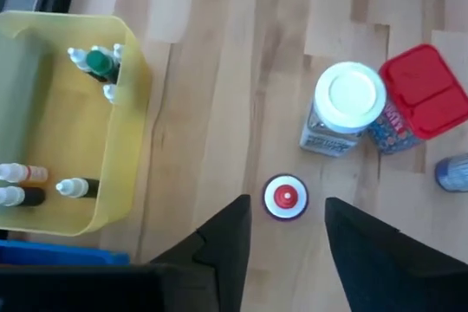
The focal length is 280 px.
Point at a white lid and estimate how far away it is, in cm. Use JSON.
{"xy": [350, 90], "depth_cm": 17.7}
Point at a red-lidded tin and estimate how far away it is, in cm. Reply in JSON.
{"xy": [429, 104], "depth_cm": 20.1}
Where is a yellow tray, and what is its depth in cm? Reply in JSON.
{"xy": [55, 128], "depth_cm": 29.5}
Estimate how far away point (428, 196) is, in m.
0.269
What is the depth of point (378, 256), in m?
0.067
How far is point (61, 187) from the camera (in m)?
0.235
